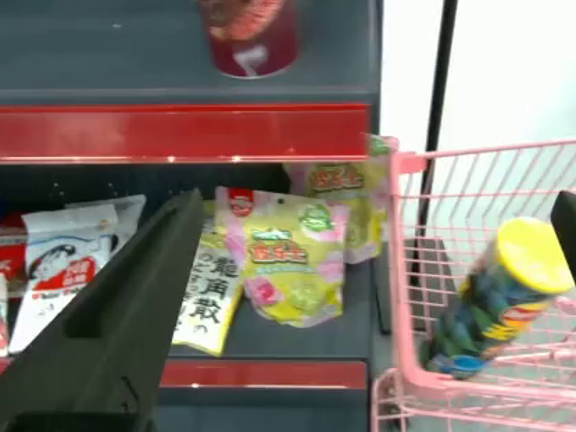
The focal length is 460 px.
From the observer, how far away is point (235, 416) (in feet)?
3.200

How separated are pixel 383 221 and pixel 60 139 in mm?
458

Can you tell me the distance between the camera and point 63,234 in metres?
0.767

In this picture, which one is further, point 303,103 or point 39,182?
point 39,182

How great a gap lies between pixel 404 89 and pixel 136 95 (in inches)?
70.01

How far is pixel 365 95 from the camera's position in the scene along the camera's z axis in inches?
12.06

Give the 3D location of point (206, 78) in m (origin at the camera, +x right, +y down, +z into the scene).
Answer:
(-0.057, -0.098, 0.336)

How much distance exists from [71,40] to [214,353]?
1.377 ft

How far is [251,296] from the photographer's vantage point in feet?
2.159

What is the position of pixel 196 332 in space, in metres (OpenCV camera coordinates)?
(-0.126, 0.164, 0.659)

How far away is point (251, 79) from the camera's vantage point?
12.95 inches

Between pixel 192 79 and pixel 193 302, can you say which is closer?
pixel 192 79

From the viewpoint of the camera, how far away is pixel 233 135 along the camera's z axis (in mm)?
327

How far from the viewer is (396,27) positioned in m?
2.217

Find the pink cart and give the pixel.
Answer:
(496, 391)

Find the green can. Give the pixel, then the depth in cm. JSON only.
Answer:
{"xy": [497, 302], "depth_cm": 36.4}

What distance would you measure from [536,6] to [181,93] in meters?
2.564

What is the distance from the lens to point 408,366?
38.4cm
